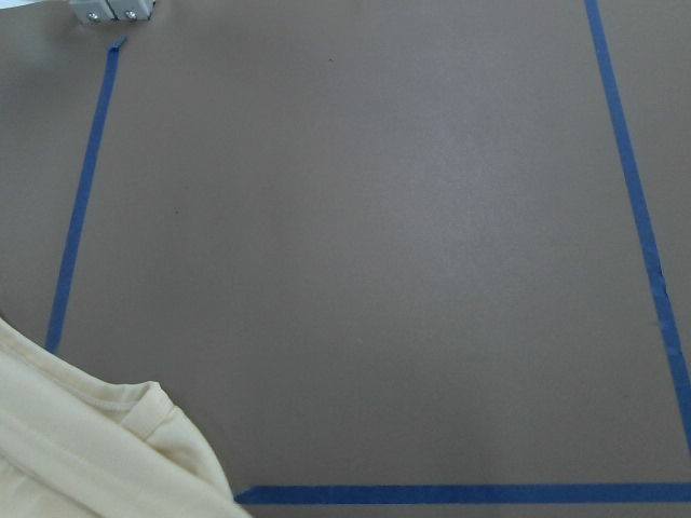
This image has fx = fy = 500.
Operator: Checking: how far is point (23, 117) from my camera right now?
Robot: About 40.5 cm
Operator: Let me know whether point (181, 328) is farther from the camera than 20 cm. Return a boolean.
Robot: True
Operator: Determine the distance from point (83, 55) to point (104, 288).
Robot: About 22.0 cm
Operator: Judge whether point (104, 288) lies more than 20 cm away from the camera. Return a boolean.
Robot: True
Operator: So how far away from us is point (130, 284) in this picture?
Robot: About 34.2 cm
Operator: What's the range from the camera to point (83, 55)?
Robot: About 42.6 cm
Operator: Give the 3D distance separating point (181, 328) and point (4, 465).
Robot: About 12.6 cm
Operator: What's the distance between point (36, 196) and point (23, 117)?
Robot: About 8.1 cm
